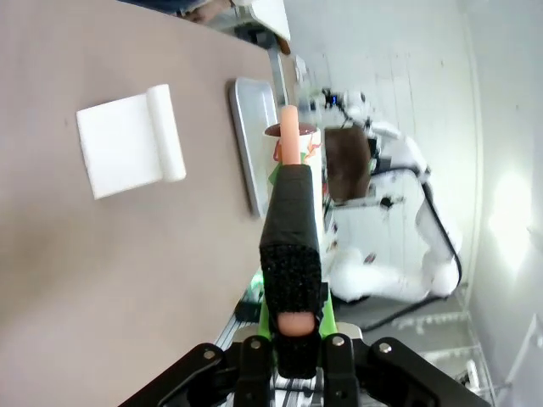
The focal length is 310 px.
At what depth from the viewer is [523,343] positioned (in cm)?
189.1

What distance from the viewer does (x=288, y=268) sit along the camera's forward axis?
0.304ft

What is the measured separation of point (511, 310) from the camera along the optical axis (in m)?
2.220

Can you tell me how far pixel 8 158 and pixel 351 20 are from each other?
12.623 ft

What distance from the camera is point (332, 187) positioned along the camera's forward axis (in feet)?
2.163

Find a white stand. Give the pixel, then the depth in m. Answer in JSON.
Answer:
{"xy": [130, 141], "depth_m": 0.319}

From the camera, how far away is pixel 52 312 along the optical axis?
0.790 feet

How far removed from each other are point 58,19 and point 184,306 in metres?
0.450

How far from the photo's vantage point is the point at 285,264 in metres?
0.092

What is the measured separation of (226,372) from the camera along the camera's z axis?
0.092 metres

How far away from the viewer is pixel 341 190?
0.651m

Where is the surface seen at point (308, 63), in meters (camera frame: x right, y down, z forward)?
(0.445, -1.785, 3.494)

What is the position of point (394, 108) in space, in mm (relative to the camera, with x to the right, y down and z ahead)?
(1469, -1197, 3360)

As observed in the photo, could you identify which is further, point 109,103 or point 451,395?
point 109,103

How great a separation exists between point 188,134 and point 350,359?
496 millimetres

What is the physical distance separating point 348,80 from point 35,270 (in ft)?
12.313

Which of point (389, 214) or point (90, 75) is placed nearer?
point (90, 75)

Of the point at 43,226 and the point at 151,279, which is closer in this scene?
the point at 43,226
